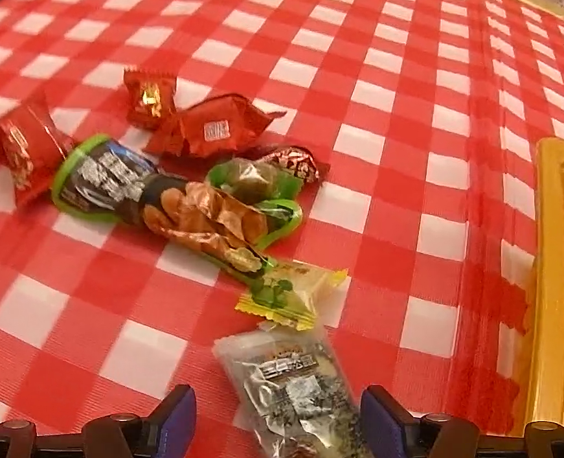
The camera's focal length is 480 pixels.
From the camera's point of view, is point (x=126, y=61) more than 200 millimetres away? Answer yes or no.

Yes.

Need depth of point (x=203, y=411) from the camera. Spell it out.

One hundred seventy-three millimetres.

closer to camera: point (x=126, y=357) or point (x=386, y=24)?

Point (x=126, y=357).

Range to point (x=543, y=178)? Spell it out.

One hundred ninety-one millimetres.

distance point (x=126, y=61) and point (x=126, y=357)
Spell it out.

Two hundred sixteen millimetres.

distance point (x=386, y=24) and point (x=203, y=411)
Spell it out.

Three hundred sixty-three millimetres.

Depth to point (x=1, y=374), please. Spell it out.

One hundred sixty-seven millimetres.

